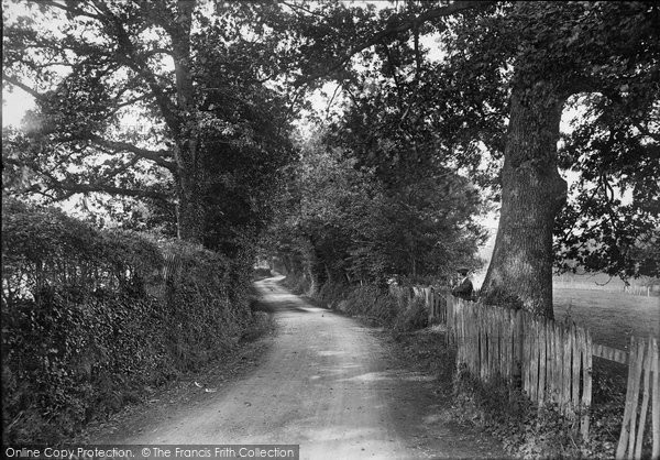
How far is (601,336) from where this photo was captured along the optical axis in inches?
517

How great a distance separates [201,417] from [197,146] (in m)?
11.3

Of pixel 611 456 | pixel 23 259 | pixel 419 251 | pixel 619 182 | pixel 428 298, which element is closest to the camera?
pixel 611 456

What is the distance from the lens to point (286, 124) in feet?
47.7

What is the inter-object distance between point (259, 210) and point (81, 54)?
799 cm

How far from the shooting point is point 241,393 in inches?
330

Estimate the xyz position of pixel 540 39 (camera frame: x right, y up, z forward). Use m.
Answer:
(2.65, 2.40, 5.62)

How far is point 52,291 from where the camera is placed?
651 cm

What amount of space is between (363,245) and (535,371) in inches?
684

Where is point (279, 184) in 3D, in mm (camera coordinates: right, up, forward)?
(-2131, 1944, 19016)

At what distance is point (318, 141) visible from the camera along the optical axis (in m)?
27.2

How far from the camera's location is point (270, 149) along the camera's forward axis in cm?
1623

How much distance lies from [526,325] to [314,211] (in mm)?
20798

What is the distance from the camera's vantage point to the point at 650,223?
12.4 meters

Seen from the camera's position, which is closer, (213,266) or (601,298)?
(213,266)

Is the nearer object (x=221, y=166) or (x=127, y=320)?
(x=127, y=320)

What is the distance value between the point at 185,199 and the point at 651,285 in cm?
1640

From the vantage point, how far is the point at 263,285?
55.6 meters

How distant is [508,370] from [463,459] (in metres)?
1.81

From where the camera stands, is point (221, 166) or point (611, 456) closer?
point (611, 456)

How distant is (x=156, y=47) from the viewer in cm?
1491

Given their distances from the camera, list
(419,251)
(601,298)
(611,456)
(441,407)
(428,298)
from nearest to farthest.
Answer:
(611,456) < (441,407) < (428,298) < (419,251) < (601,298)

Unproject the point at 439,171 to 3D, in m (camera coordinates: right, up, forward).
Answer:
(3.51, 1.89, 14.32)
